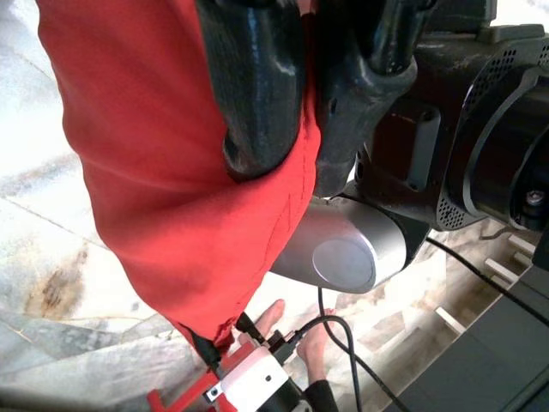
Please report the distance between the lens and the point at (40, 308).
Somewhere near 89.2 cm.
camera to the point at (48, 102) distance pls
I'd say 69.8 cm.
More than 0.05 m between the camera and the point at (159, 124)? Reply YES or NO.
YES.
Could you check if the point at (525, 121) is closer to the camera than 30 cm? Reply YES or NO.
YES.
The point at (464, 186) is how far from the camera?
Close to 18.7 cm.
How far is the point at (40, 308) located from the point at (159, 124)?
Roughly 103.0 cm.
